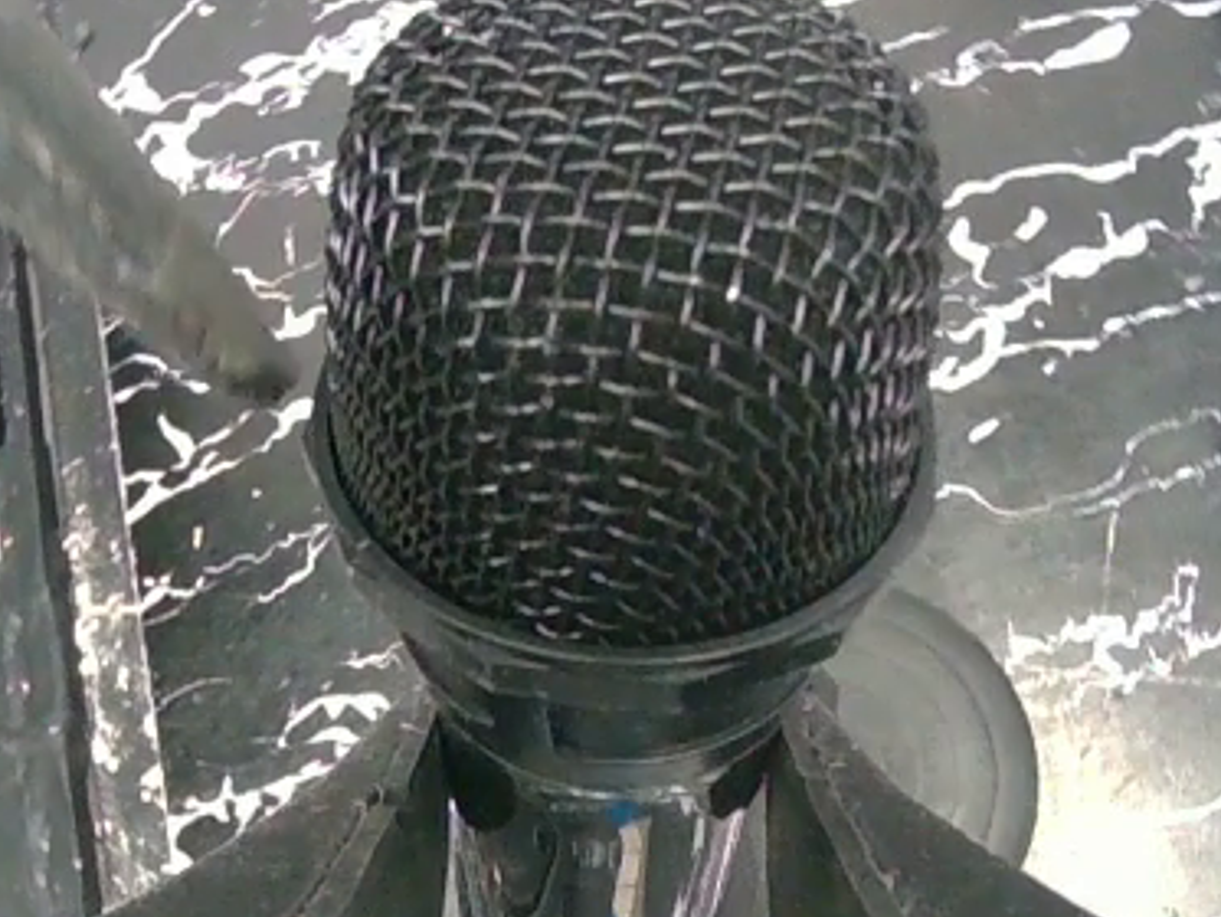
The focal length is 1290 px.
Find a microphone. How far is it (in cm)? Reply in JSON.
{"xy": [620, 440], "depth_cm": 8.3}
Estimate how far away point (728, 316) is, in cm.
8.0
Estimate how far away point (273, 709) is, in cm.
42.8
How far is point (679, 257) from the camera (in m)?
0.080
